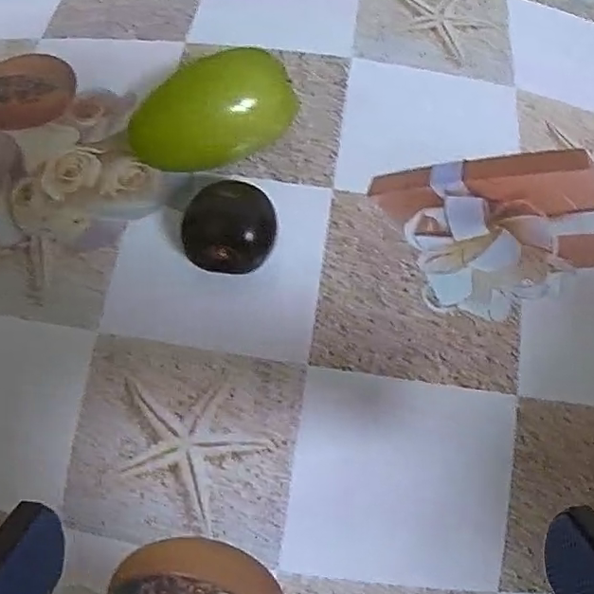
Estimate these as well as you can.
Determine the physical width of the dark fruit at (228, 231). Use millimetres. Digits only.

27

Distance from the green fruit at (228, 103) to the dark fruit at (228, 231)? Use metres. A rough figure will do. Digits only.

0.04

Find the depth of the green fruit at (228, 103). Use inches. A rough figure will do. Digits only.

6

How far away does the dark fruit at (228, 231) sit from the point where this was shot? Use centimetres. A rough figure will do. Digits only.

16

